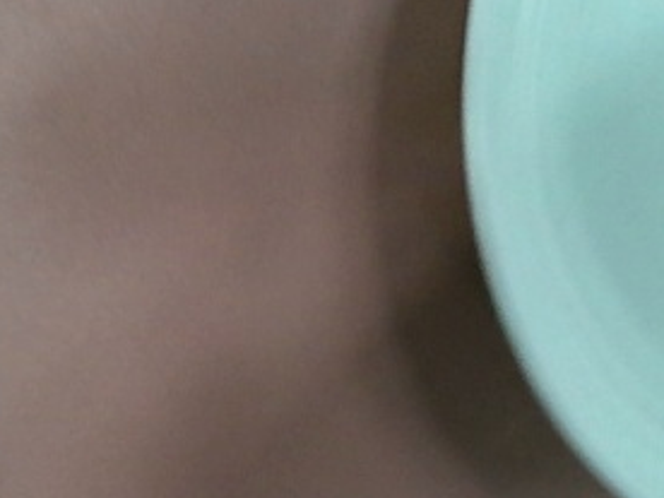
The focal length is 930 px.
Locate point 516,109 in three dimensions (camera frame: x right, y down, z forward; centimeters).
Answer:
(3.4, -2.5, 17.4)

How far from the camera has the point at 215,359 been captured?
18.2 cm

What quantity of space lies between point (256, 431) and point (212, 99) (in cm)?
6.5

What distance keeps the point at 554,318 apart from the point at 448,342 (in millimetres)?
23

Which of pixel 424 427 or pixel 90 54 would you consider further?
pixel 424 427

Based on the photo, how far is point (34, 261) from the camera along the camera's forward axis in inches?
6.81

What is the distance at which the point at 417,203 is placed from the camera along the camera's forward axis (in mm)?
185

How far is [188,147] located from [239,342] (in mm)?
39

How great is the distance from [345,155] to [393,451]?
6.1 centimetres

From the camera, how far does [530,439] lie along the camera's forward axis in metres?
0.197

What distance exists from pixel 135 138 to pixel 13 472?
2.70 inches

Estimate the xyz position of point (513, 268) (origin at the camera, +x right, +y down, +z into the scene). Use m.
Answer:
(0.033, 0.004, 0.168)

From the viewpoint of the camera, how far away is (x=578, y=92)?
0.181 metres

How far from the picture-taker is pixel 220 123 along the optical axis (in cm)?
17.6

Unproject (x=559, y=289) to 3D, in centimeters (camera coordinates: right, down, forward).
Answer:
(4.4, 0.8, 18.0)

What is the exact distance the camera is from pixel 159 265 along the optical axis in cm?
17.8

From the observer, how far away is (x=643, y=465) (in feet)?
0.592

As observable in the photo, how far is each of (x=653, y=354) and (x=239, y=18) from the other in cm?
10.6

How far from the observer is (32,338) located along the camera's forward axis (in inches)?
6.88
